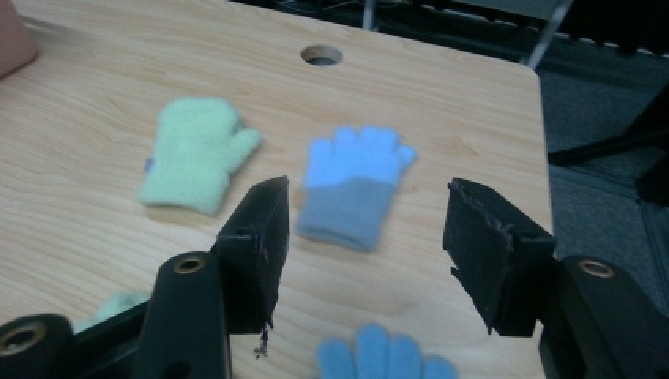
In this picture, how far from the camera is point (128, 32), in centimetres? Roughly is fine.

Its depth is about 42 cm.

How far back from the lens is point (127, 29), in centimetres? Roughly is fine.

Somewhere near 42 cm.

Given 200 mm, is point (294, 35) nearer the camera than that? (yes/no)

No.

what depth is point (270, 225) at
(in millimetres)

80 mm from the camera.

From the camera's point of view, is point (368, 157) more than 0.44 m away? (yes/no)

No.

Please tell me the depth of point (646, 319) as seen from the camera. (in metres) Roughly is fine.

About 0.05 m.

